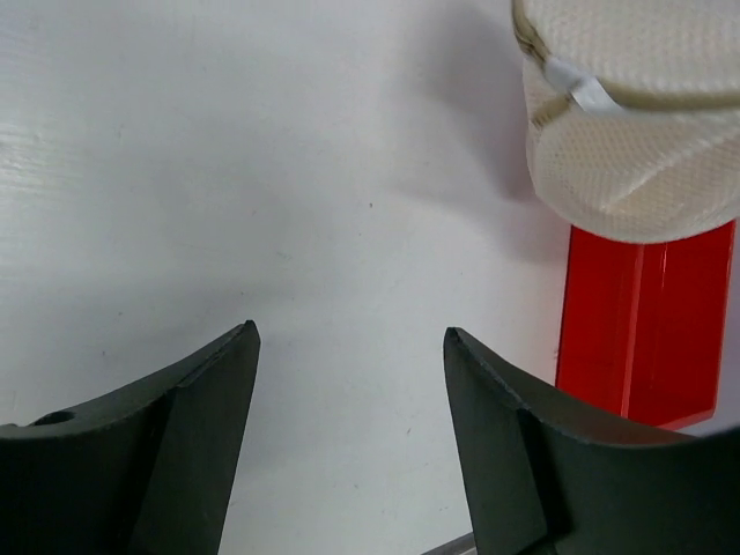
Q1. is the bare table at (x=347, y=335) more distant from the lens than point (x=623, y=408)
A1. no

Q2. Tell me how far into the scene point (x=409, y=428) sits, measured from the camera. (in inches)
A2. The depth is 14.1 inches.

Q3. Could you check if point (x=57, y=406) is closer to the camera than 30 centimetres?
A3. yes

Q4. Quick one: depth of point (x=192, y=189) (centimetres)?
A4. Roughly 24.4 centimetres from the viewpoint.

